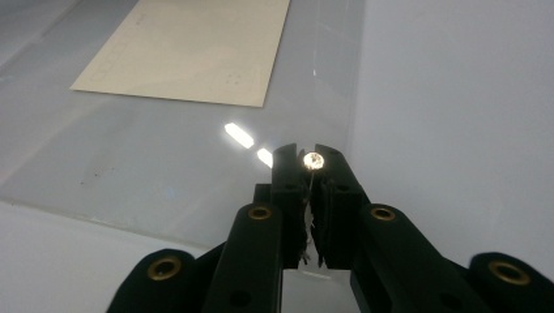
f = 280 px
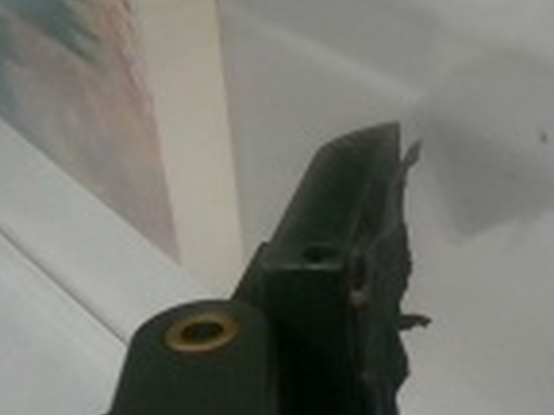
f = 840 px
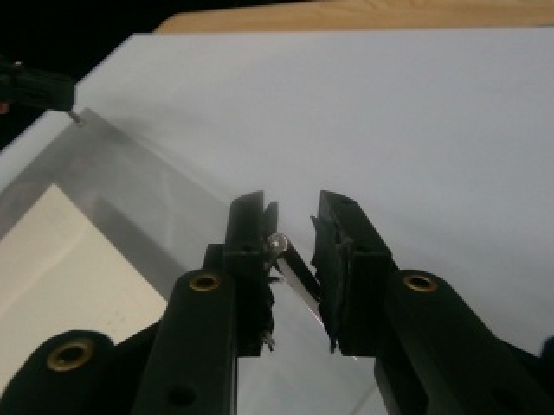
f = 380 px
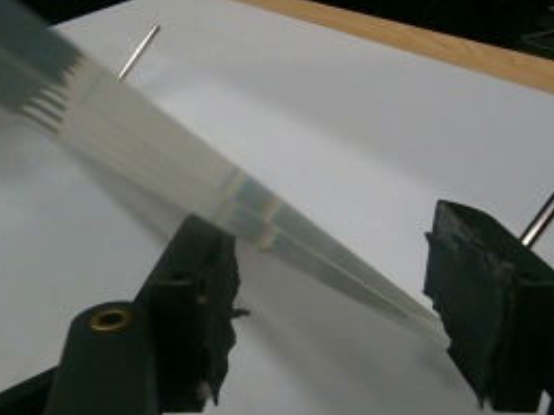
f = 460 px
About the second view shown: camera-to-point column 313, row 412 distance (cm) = 8.2
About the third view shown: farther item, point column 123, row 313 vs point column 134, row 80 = point column 134, row 80
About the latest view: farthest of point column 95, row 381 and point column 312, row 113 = point column 312, row 113
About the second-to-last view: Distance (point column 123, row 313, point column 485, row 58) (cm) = 28.5
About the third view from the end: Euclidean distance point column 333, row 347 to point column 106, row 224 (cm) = 21.4
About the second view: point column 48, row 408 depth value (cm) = 24.3
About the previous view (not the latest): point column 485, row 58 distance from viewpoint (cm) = 25.3
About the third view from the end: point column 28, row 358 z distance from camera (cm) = 25.7
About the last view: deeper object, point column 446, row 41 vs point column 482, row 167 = point column 446, row 41
